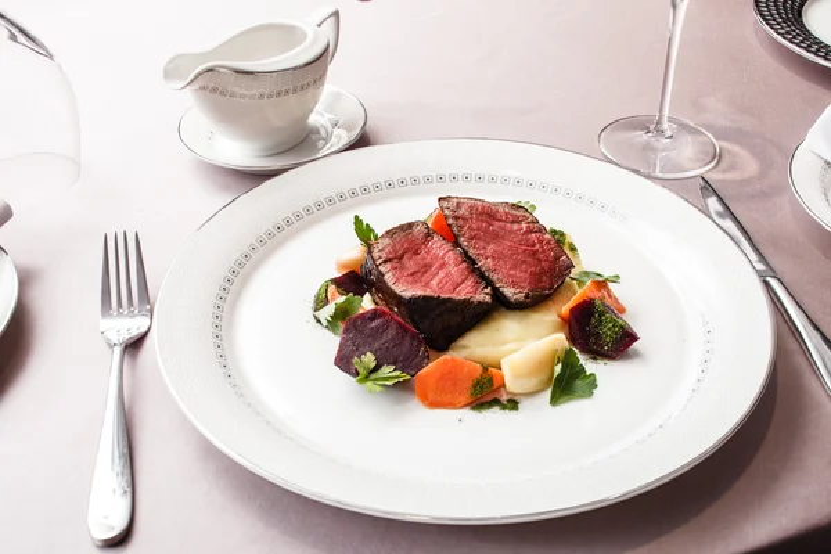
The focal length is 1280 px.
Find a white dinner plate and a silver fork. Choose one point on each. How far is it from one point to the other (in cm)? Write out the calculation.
White dinner plate: pixel (461, 454), depth ≈ 58.2 cm
Silver fork: pixel (115, 423), depth ≈ 60.3 cm
Offset across the image ≈ 16.3 cm
Depth offset = 60.3 − 58.2 = 2.1 cm
Straight-line distance = √(offset across the image² + depth offset²) = √(16.3² + 2.1²) = 16.4 cm
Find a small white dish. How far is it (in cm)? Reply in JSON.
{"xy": [316, 144], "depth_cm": 80.5}
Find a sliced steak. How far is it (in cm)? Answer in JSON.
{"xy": [425, 283], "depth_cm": 65.4}
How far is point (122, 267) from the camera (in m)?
0.700
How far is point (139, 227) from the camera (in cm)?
74.7
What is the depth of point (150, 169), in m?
0.800
